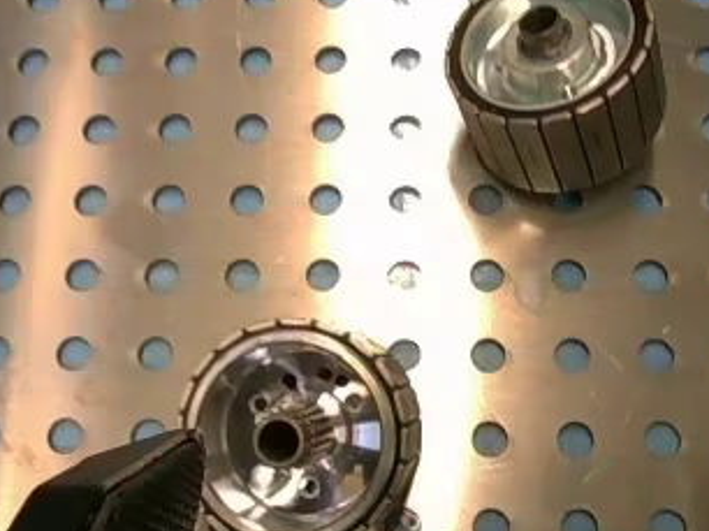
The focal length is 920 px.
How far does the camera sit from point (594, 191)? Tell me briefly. The camera is 16.8 centimetres from point (594, 191).
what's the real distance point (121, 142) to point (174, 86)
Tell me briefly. They're about 1.5 centimetres apart.
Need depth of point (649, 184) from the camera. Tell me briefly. Close to 16.7 centimetres.
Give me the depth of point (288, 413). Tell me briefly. Maybe 14.7 centimetres.
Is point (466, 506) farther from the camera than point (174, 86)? No.
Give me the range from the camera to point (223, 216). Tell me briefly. Approximately 17.5 centimetres.
